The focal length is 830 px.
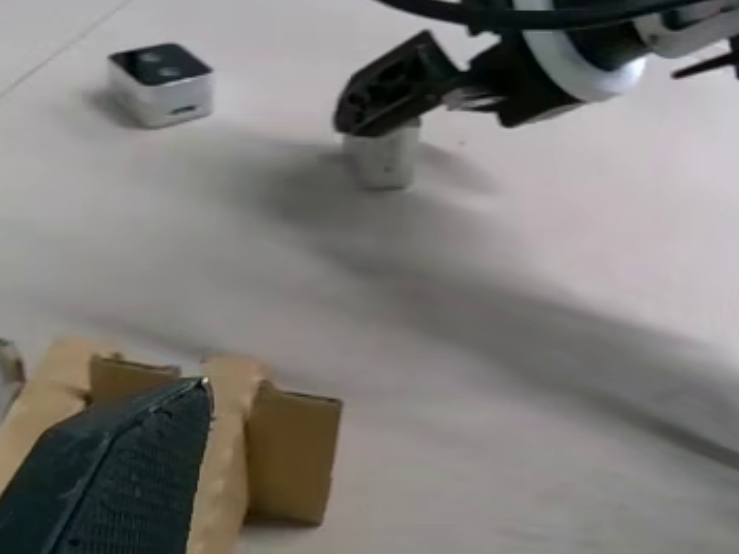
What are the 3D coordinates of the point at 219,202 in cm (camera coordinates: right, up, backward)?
(-6.3, 3.1, -36.5)

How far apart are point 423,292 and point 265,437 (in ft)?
0.409

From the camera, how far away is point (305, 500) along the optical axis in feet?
0.764

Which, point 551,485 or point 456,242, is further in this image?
point 456,242

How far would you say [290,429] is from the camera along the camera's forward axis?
0.219 meters

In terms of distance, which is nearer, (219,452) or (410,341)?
(219,452)

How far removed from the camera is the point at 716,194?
0.423 metres

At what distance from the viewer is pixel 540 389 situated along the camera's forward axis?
11.58 inches

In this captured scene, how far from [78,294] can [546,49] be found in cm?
19.0

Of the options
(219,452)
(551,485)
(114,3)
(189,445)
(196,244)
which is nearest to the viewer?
(189,445)

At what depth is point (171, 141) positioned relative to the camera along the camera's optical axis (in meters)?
0.401

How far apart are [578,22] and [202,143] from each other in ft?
0.647

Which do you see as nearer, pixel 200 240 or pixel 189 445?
pixel 189 445

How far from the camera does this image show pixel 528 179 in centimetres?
41.1

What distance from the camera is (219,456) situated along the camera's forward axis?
0.207 metres

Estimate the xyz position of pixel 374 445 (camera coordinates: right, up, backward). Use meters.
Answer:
(0.002, -0.054, -0.264)

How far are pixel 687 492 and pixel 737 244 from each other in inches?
6.57

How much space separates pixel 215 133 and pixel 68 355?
0.196 meters

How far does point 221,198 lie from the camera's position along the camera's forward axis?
0.368 meters

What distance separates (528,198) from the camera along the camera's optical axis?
398mm

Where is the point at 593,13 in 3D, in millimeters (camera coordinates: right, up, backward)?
(70, 83, -266)

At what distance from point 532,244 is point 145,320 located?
16.7 centimetres

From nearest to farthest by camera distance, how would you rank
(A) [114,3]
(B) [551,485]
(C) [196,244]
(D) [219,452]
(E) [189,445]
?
1. (E) [189,445]
2. (D) [219,452]
3. (B) [551,485]
4. (C) [196,244]
5. (A) [114,3]
